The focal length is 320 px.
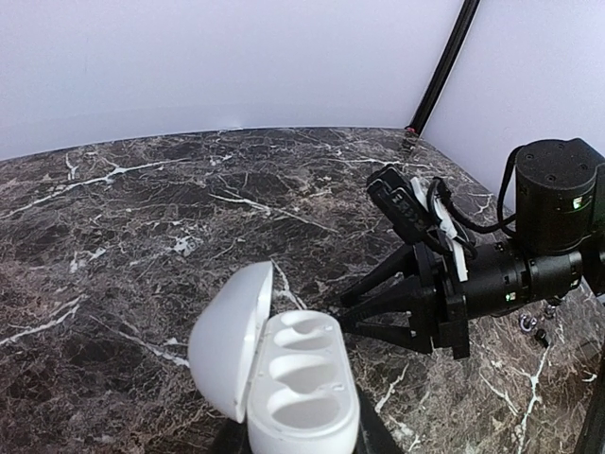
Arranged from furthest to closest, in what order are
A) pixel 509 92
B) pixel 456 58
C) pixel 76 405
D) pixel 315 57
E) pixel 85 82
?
1. pixel 456 58
2. pixel 509 92
3. pixel 315 57
4. pixel 85 82
5. pixel 76 405

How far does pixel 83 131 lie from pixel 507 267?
0.562 meters

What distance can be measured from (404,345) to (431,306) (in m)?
0.049

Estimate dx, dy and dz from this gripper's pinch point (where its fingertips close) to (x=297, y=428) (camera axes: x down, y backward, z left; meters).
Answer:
(-0.016, 0.038, 0.002)

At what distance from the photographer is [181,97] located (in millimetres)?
486

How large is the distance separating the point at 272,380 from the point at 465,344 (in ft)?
0.617

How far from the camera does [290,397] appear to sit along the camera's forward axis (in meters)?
0.063

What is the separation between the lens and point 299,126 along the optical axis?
670mm

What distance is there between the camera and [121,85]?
413mm

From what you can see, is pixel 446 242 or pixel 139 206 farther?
pixel 139 206

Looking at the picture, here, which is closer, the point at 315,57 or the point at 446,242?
the point at 446,242

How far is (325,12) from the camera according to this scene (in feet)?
1.667

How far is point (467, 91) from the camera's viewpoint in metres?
0.745

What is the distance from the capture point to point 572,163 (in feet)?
0.489

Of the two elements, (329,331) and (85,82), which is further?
(85,82)

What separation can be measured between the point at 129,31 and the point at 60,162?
0.210 metres

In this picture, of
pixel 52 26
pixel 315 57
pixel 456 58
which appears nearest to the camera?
pixel 52 26

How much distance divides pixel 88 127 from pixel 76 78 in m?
0.084

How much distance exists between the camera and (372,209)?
1.548 feet

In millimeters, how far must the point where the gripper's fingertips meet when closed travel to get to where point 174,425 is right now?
162

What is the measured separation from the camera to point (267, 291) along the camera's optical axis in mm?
95

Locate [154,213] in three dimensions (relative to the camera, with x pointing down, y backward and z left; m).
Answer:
(-0.017, -0.348, 0.160)

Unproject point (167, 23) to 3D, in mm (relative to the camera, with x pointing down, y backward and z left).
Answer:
(-302, -387, 187)

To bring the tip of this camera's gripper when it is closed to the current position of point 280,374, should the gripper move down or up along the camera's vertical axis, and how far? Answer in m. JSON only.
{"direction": "up", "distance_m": 0.019}

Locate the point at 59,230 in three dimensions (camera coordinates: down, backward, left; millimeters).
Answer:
(2, -288, 255)

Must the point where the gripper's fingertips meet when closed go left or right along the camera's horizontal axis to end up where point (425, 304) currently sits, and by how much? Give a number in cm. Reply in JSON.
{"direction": "right", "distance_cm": 8.8}

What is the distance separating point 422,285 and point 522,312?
1.032 feet
